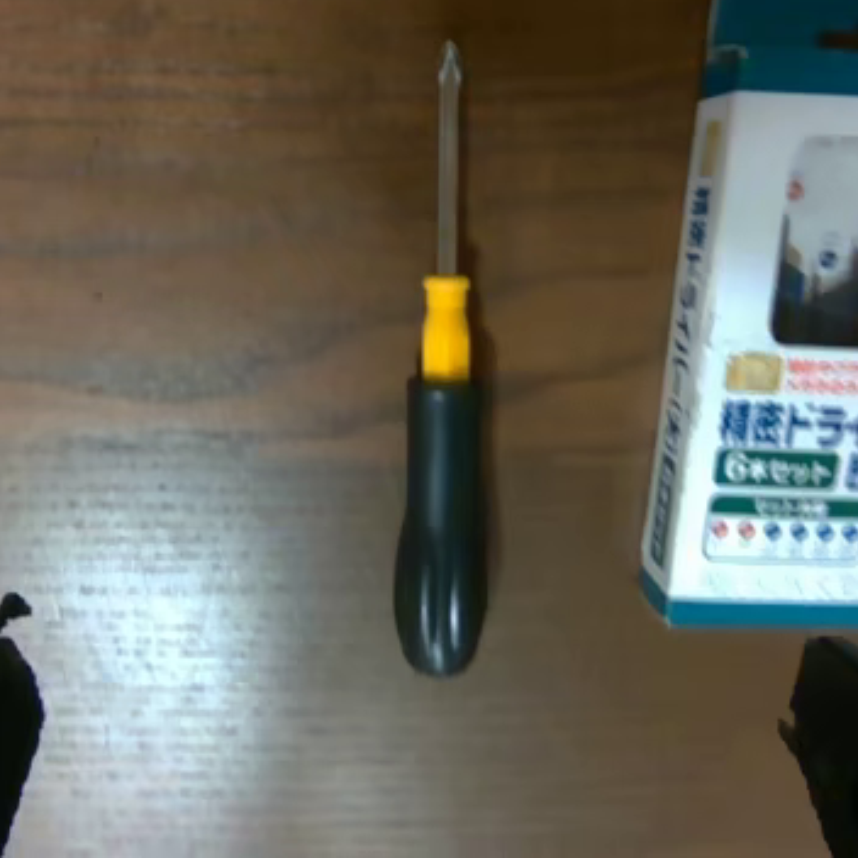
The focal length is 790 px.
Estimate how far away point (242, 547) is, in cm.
20.6
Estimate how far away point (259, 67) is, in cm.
17.8
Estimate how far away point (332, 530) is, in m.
0.21
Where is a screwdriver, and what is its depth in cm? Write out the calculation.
Location: (439, 578)
Opposite edges: (441, 69), (441, 676)
Size in the image = 676 − 69 = 607 px
True size ≈ 14.5 cm
Distance = focal length × true size ÷ size in the image = 790 × 14.5 ÷ 607 = 18.9 cm
